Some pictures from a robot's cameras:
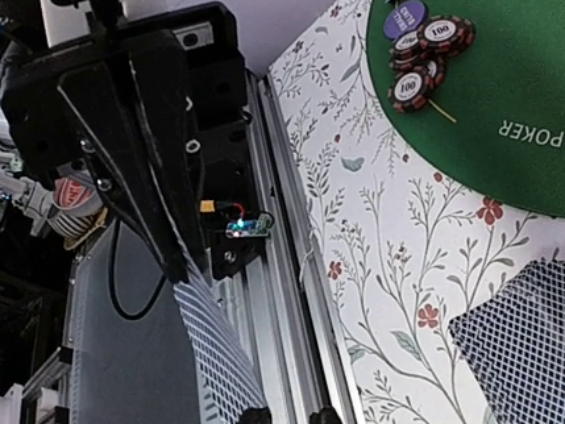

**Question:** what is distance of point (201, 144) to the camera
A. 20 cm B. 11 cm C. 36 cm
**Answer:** A.

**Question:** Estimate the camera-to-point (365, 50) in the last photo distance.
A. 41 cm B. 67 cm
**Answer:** A.

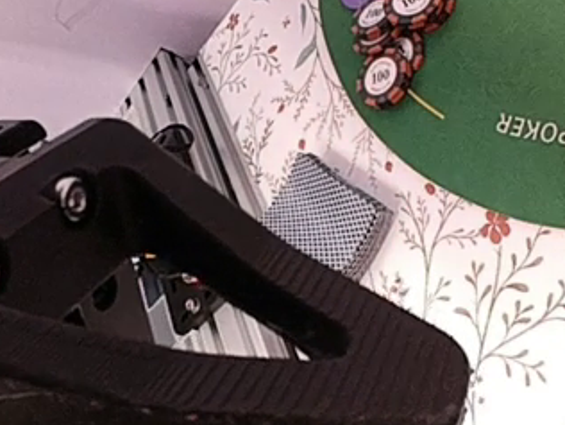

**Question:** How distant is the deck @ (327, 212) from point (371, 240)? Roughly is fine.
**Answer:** 4 cm

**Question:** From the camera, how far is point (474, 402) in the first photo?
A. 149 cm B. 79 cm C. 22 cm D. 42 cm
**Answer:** C.

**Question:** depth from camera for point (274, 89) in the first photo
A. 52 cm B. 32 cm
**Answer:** A.

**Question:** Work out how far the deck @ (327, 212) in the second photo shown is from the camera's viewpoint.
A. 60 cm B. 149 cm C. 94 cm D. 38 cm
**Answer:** D.

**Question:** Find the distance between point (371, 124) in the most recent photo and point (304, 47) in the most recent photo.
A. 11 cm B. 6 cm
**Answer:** A.

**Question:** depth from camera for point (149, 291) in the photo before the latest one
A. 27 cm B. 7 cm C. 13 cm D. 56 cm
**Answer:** D.

